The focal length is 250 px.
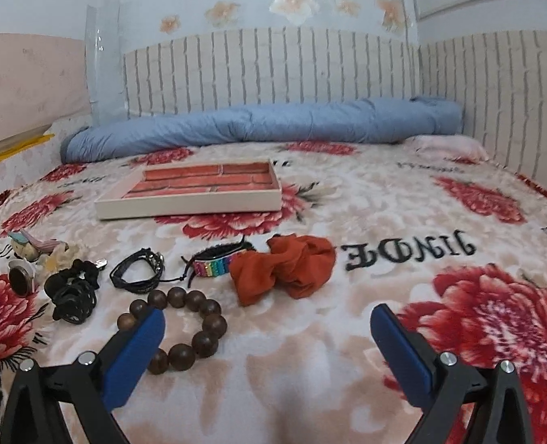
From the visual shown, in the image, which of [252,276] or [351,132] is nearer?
[252,276]

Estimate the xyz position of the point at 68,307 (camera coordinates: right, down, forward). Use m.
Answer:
(-0.185, 0.075, 0.157)

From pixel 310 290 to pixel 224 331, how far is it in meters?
0.083

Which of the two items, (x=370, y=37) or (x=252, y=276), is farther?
(x=370, y=37)

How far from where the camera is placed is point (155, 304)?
19.6 centimetres

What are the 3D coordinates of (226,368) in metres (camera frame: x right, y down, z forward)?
(-0.031, 0.098, 0.144)

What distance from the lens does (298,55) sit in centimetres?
116.7

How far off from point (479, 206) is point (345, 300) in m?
0.445

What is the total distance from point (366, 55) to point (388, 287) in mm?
1466

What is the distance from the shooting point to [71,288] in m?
0.169

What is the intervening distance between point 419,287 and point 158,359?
0.240 meters

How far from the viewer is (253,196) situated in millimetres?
378

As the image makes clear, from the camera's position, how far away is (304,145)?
89.5 cm

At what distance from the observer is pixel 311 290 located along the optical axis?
0.696ft

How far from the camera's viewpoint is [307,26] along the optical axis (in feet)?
3.539

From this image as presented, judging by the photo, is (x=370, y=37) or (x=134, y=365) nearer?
(x=134, y=365)

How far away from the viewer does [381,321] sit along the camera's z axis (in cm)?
9.7

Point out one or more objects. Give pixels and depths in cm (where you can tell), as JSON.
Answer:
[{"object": "brown wooden bead bracelet", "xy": [180, 327]}, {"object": "shallow brick-lined cardboard tray", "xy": [189, 204], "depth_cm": 37.4}]
